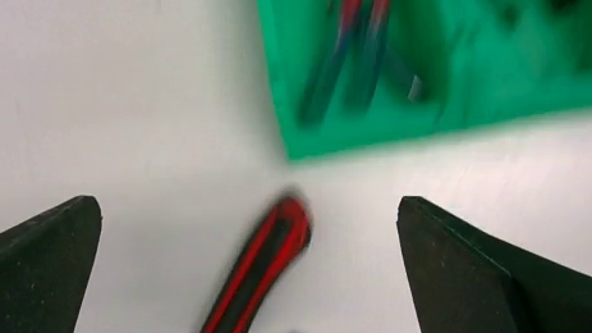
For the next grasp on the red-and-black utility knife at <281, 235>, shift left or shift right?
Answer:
In this image, the red-and-black utility knife at <281, 235> sits on the gripper's right.
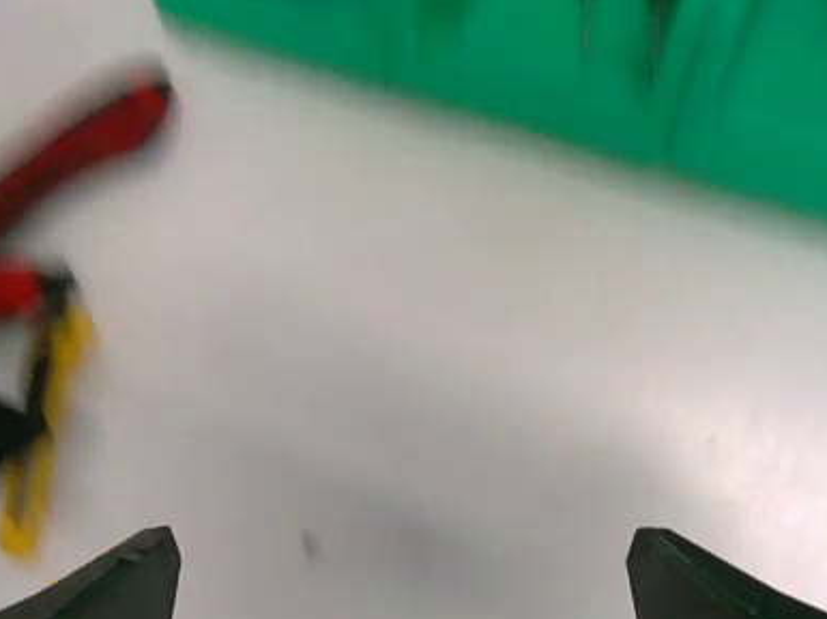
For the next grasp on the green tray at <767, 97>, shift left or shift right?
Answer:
In this image, the green tray sits on the gripper's right.
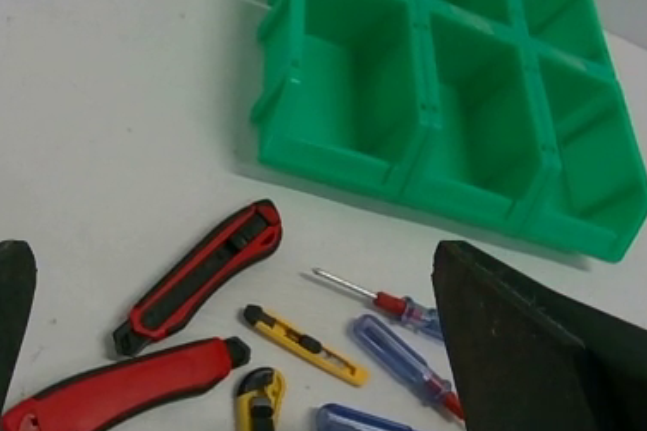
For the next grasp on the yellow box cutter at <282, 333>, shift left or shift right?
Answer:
In this image, the yellow box cutter at <282, 333> sits on the gripper's right.
